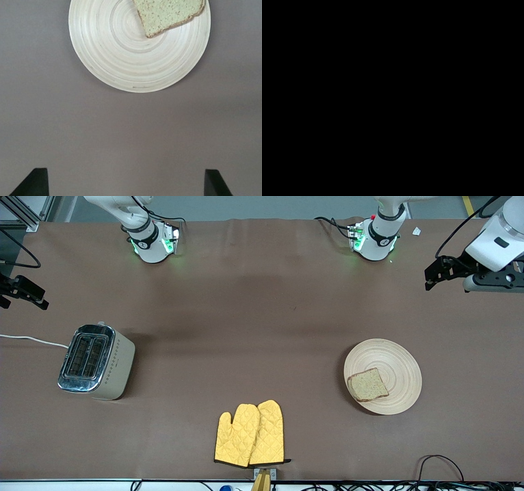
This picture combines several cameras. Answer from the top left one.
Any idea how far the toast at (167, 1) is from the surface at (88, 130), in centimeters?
35.2 centimeters

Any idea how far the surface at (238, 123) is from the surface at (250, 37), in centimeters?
20.3 centimeters

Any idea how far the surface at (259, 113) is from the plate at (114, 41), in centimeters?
38.0 centimeters

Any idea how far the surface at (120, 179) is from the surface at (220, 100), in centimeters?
31.5 centimeters

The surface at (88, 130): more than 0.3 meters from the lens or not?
yes

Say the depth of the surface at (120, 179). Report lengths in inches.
26.6 inches

